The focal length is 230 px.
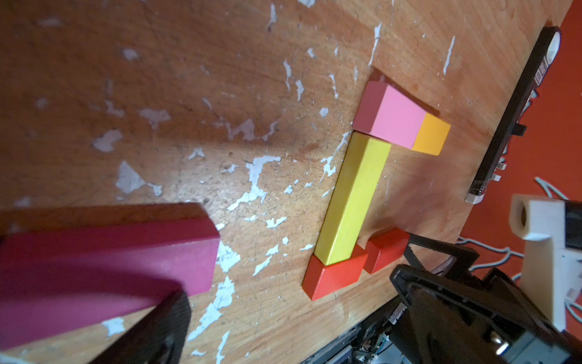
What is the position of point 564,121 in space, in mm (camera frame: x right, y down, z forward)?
(536, -111, 420)

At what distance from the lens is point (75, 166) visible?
74 mm

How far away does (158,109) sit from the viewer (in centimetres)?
8.0

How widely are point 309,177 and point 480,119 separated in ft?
0.966

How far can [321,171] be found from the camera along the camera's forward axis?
14.3 cm

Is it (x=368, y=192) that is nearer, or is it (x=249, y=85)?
(x=249, y=85)

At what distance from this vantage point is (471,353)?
0.063 metres

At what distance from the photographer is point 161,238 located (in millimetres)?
87

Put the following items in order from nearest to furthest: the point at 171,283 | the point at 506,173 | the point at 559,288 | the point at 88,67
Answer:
1. the point at 88,67
2. the point at 171,283
3. the point at 559,288
4. the point at 506,173

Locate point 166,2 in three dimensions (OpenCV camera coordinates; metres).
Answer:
(-0.039, -0.052, 0.070)

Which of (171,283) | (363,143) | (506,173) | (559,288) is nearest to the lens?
(171,283)

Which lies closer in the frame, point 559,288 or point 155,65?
point 155,65

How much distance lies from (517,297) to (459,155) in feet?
0.566

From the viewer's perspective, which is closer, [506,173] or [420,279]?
[420,279]

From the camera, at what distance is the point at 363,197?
0.158 m

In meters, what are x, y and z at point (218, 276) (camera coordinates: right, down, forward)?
(-0.039, 0.048, 0.126)

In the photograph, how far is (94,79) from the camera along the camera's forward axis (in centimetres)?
6.8

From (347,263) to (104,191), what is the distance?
0.513 feet

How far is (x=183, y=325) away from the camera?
0.098 m

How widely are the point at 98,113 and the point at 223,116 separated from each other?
3.9 cm

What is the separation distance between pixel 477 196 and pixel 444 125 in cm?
27.9

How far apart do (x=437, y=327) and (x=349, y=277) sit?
11.9 cm

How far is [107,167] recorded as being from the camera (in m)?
0.079
